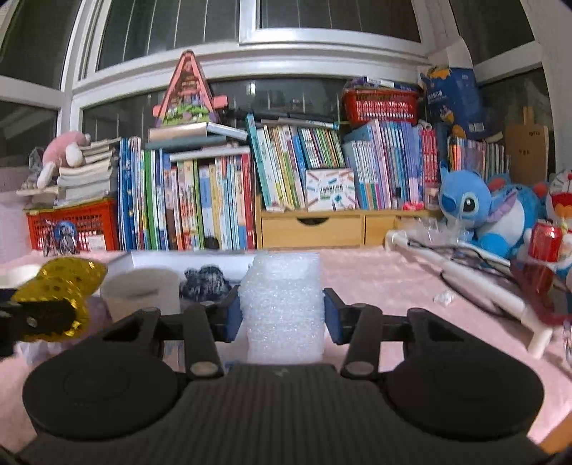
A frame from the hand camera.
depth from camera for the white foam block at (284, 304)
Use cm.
12.2 cm

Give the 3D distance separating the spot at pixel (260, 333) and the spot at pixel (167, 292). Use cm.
10.5 cm

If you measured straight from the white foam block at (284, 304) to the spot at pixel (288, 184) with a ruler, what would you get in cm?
56.0 cm

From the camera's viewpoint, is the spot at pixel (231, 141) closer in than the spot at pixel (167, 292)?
No

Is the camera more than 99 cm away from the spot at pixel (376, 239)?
No

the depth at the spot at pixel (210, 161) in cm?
62.6 cm

